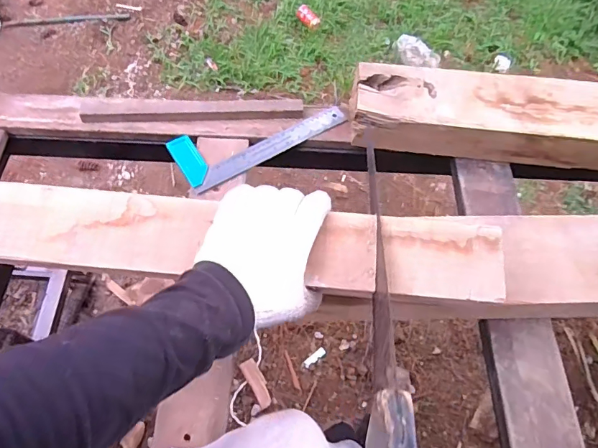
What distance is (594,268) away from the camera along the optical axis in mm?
607

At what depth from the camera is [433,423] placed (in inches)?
53.45

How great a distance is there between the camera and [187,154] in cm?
71.5

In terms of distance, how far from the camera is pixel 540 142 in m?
0.722

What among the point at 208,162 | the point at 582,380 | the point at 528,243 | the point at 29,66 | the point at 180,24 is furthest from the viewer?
the point at 180,24

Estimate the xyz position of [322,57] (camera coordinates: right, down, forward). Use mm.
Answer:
(99, -754, 1971)

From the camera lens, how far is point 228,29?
196.9cm

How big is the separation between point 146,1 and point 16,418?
7.166 feet

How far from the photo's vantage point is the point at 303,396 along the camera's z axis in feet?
4.232

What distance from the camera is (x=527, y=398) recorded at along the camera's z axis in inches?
23.62

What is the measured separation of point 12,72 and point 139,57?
1.736 feet

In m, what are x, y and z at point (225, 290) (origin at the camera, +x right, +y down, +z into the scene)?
(-0.062, 0.055, 0.356)

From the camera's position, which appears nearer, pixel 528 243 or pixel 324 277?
pixel 324 277

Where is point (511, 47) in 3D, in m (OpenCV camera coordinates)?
(1.032, -0.870, 2.246)

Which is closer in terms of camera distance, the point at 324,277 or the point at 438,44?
the point at 324,277

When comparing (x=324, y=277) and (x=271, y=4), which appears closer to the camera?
(x=324, y=277)

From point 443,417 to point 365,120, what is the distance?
1.037 metres

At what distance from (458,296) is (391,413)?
5.98 inches

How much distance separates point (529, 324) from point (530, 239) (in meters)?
0.121

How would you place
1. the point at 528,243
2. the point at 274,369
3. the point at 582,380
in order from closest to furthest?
the point at 528,243
the point at 274,369
the point at 582,380

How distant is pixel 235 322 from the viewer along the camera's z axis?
0.355m

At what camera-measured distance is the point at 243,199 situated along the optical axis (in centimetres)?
42.7

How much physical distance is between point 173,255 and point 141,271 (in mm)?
36
